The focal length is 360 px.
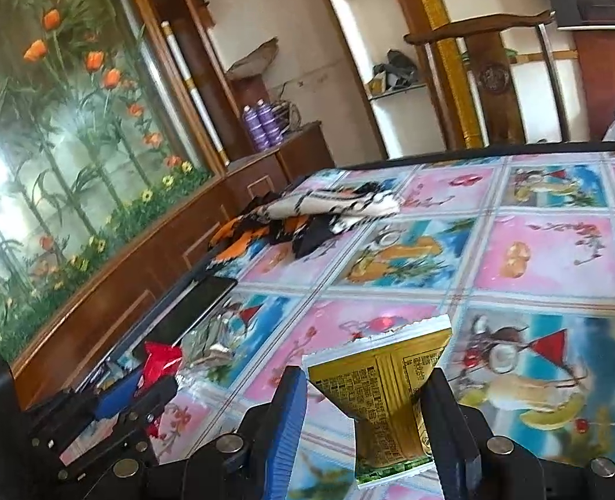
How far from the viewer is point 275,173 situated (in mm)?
1558

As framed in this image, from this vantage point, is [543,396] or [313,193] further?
[313,193]

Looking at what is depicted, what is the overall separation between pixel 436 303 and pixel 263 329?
17.0cm

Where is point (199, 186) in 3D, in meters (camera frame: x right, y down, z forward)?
(-0.452, -0.265, 1.420)

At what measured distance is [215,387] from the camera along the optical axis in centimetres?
30.1

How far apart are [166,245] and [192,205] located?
0.192 meters

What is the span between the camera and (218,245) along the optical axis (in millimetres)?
589

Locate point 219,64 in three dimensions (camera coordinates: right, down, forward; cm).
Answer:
(-42.7, -85.1, 145.0)

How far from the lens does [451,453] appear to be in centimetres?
6.7

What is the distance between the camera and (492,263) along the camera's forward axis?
282 mm

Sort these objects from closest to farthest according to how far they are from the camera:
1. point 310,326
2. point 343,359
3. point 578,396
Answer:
point 343,359, point 578,396, point 310,326

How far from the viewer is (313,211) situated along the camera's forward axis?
0.467 meters

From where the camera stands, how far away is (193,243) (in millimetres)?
1336

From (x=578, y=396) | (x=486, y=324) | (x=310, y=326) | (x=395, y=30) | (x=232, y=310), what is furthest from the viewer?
(x=395, y=30)

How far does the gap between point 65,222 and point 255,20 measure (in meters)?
1.346

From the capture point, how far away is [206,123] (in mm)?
1547

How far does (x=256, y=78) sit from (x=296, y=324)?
1626mm

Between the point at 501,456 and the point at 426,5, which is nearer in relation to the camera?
the point at 501,456

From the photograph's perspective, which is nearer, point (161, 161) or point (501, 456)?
point (501, 456)

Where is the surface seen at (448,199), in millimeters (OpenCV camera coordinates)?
(175, -66, 423)

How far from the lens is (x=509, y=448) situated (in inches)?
2.42

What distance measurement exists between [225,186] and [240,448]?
1.470m

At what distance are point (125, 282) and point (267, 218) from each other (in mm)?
826
